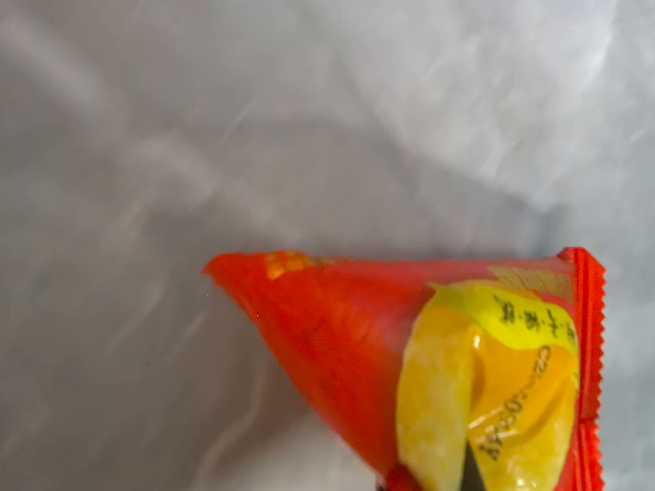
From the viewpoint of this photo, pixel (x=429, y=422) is 75 mm away.
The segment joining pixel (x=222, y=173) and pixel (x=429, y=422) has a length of 66 mm.
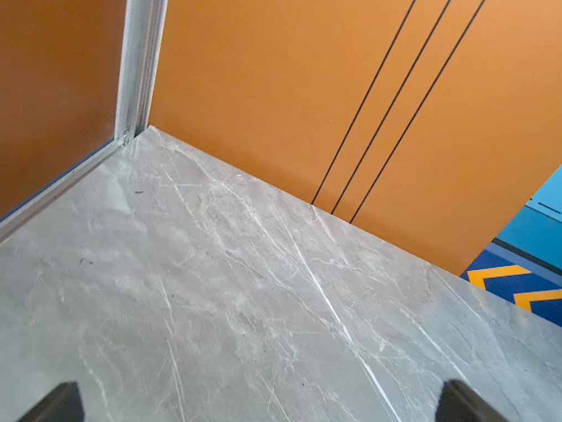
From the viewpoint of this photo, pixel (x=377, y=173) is 598 mm away.
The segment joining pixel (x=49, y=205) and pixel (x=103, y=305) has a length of 149 mm.
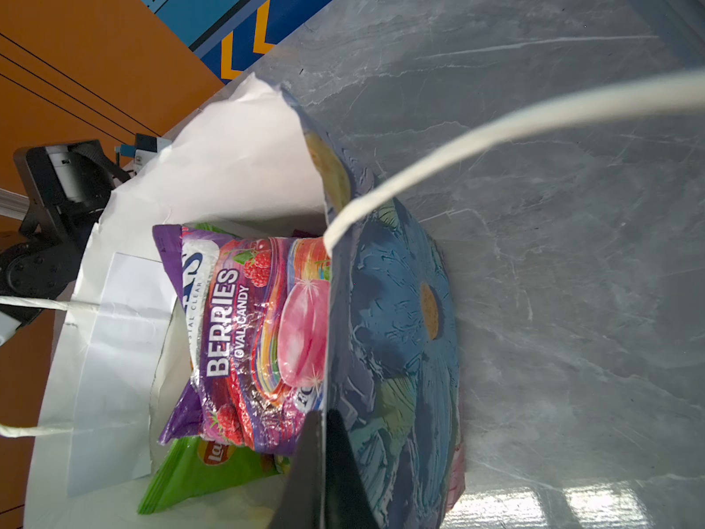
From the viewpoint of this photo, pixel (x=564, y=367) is 283 mm away.
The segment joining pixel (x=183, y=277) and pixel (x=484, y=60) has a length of 400 mm.
